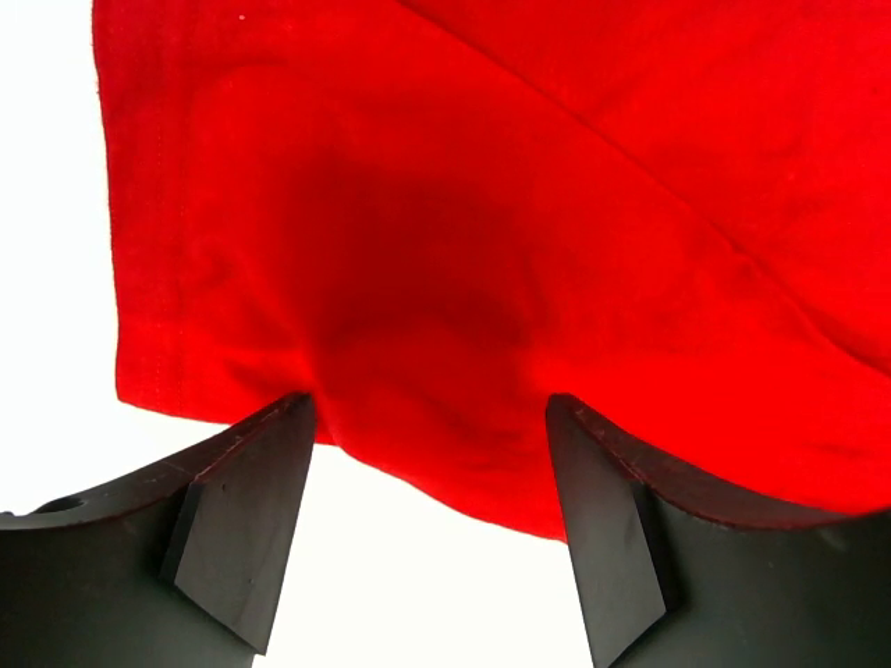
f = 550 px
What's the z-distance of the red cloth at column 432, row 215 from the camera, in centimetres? 14.9
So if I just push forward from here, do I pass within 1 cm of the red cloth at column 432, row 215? No
